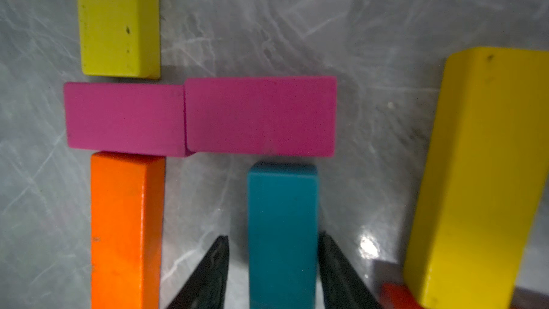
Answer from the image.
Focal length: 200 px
In image space from the wrist cam, does the gripper go up or down toward the magenta block at (260, 116)?
=> up
The yellow block at (477, 180) closer than 1.9 in to the fingertips? (Y/N)
=> N
how far from the lime block at (118, 13) are the gripper tips right now
=> about 4.5 in
Please state the horizontal and vertical adjustment that aligns the gripper's axis with the red block at (398, 302).
=> 2.1 in right, then 0.3 in down
Does the hand's line of travel pass the orange block at (127, 234) at a distance of 1 in or less? (Y/N)
=> N
Say whether I should move up or down, in my camera's view, to point at the blue block at (282, 199).
=> up
